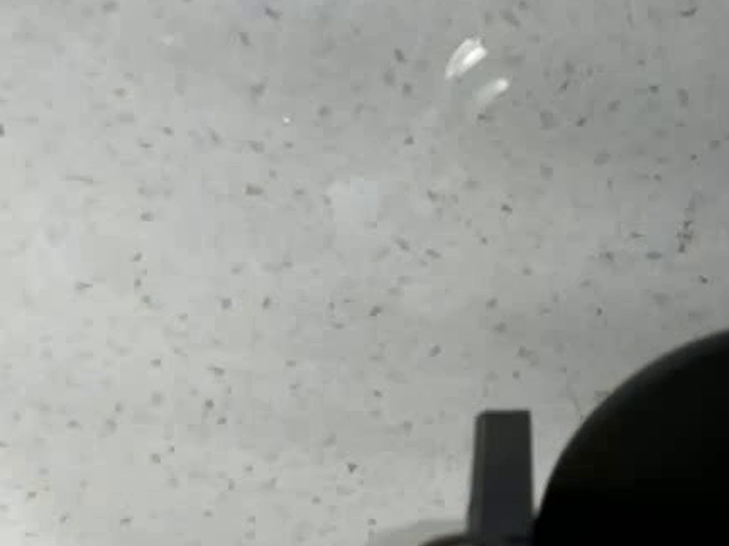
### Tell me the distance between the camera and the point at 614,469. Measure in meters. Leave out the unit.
0.143

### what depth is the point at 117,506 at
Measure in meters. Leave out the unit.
0.304

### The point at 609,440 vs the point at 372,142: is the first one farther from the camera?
no

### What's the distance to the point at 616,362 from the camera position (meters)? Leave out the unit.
0.281

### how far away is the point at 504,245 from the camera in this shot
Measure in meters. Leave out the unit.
0.269

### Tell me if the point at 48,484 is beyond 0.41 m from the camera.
no

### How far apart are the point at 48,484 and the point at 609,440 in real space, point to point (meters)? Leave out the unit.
0.192

